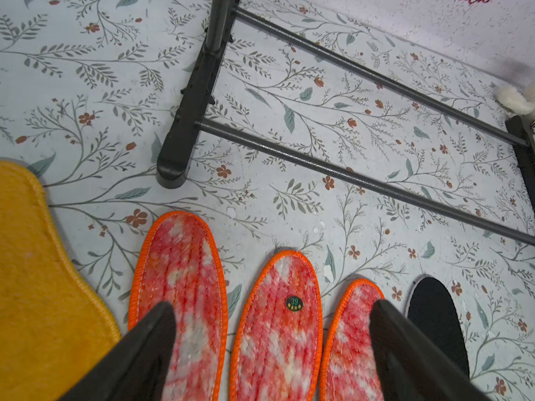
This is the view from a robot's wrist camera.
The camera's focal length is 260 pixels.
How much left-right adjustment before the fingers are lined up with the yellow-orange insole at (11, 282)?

It's 190mm to the left.

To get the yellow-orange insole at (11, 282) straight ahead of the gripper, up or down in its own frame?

The gripper should go down.

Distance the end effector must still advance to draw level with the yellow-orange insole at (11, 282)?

About 68mm, forward only.

